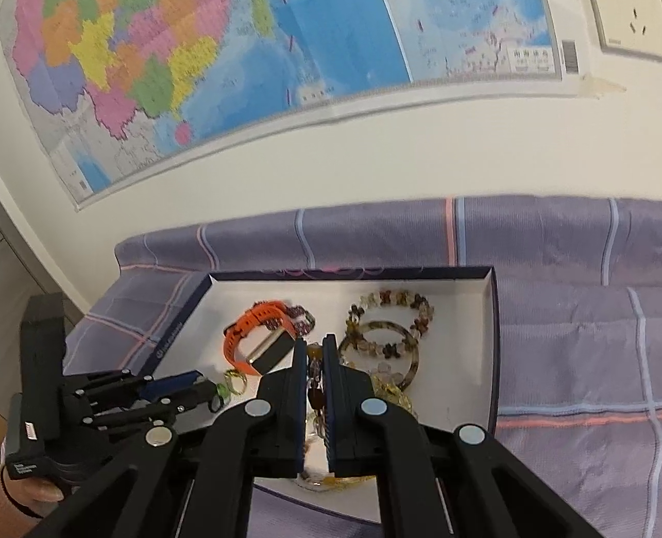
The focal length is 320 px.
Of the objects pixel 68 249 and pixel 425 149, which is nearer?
pixel 425 149

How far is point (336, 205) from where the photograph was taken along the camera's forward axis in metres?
0.340

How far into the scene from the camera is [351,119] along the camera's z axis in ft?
0.880

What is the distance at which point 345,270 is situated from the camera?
0.274m

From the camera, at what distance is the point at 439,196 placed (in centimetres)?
29.1

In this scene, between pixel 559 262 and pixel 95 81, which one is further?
pixel 95 81

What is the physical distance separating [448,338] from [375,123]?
194 millimetres

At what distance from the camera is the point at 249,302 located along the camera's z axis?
0.324 meters

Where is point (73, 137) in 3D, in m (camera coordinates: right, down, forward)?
(-0.482, -0.251, 0.410)

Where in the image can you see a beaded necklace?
[314,376]

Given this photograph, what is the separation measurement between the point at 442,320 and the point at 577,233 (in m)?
0.159

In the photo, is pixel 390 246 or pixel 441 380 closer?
pixel 441 380

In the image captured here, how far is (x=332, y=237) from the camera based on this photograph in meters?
0.339

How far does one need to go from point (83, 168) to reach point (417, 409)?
2.243ft

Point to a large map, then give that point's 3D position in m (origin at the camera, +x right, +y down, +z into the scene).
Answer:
(207, 31), at (-0.119, -0.240, 0.233)

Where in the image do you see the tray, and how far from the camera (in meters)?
[493, 325], 0.193 meters

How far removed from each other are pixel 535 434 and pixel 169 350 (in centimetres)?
32.7

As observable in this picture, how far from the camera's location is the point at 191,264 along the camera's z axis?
1.525 feet

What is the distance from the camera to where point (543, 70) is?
172mm

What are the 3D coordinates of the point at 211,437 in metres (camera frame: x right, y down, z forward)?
(-0.026, 0.038, 0.060)
